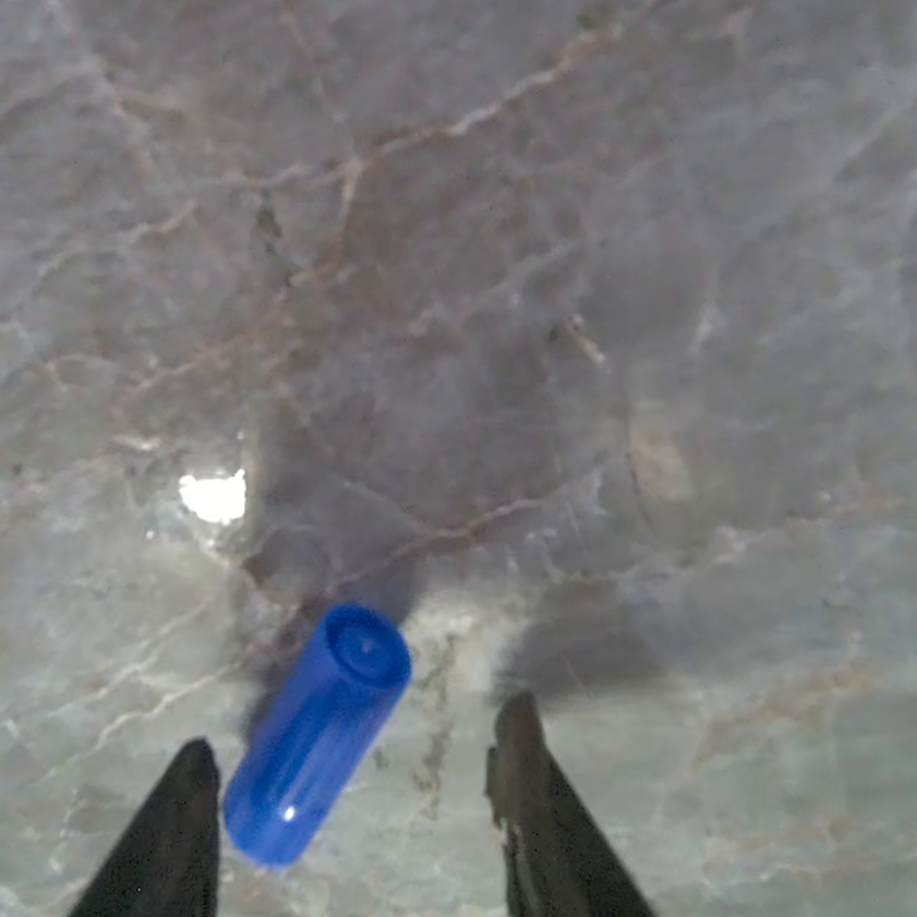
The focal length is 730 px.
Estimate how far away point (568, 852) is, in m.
0.071
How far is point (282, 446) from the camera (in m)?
0.089
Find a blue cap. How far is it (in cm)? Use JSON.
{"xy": [338, 697], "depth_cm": 9.1}
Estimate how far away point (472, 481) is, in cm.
8.8
